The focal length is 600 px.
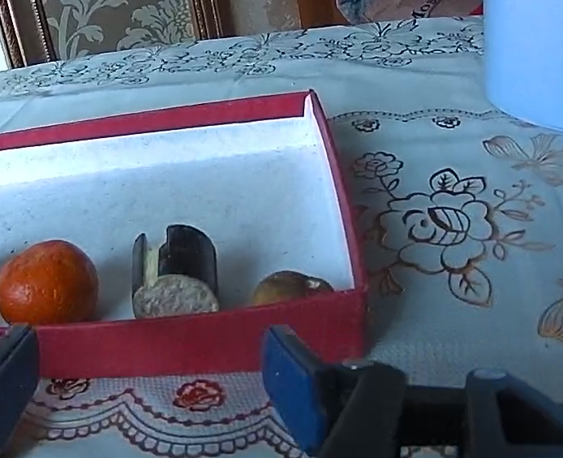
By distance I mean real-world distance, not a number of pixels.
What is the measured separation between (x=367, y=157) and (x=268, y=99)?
0.223 feet

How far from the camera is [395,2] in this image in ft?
3.48

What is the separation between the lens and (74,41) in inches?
38.08

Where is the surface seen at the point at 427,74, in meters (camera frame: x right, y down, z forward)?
(0.120, -0.120, 0.466)

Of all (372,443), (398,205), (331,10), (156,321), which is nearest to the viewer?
(372,443)

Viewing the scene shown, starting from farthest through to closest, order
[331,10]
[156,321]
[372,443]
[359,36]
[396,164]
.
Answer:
[331,10], [359,36], [396,164], [156,321], [372,443]

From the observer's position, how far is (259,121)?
0.36m

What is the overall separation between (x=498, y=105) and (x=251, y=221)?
8.22 inches

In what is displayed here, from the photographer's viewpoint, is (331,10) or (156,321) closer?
(156,321)

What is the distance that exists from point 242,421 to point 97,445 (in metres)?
0.05

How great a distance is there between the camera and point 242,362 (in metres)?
0.21

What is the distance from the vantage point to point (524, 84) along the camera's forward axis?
37.0 cm

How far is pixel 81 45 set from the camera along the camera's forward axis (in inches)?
38.53

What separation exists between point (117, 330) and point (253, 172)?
168 millimetres

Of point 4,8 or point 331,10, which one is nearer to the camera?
point 4,8

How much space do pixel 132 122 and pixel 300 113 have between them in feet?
0.34

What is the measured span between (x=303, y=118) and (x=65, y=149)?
15.1 centimetres

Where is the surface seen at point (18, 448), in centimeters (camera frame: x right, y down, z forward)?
(-8.9, 8.0, 19.0)

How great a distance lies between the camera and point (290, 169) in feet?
1.13

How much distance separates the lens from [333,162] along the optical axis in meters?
0.28

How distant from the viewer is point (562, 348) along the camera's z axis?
0.20 metres

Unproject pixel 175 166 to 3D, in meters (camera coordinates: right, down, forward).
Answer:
(-0.064, -0.038, 0.362)
